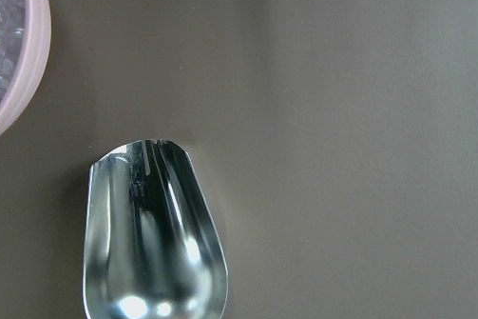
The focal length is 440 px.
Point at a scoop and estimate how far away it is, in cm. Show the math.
Pixel: (153, 250)
Edges: (84, 249), (222, 249)
Span in pixels = 222 - 84 = 138 px
Actual span: about 9.4 cm
Depth = focal length * actual span / span in pixels = 440 * 9.4 / 138 = 30.0 cm
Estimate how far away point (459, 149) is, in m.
0.33
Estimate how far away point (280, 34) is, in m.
0.33
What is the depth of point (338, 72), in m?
0.33
